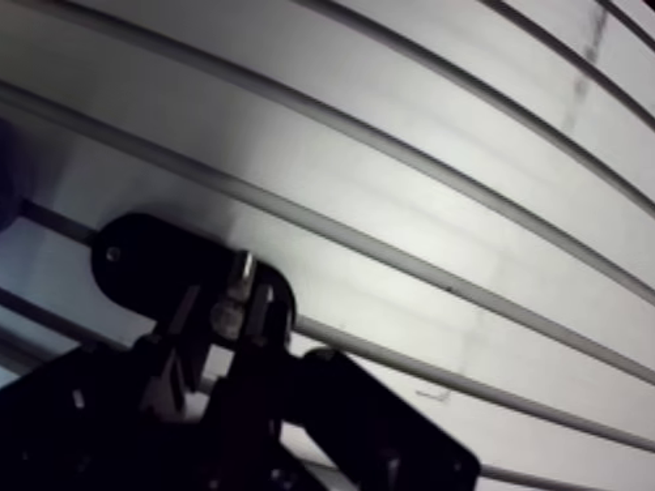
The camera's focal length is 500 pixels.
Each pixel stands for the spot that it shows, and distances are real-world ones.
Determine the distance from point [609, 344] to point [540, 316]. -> 2.4 in
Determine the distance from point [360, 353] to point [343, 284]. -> 1.7 in
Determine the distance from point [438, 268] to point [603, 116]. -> 5.5 in
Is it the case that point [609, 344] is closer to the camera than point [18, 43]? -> no
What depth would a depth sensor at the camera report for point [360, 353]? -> 10.5 in
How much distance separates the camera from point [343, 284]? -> 9.9 in
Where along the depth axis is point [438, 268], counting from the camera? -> 10.2 in
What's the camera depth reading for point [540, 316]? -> 11.0 in
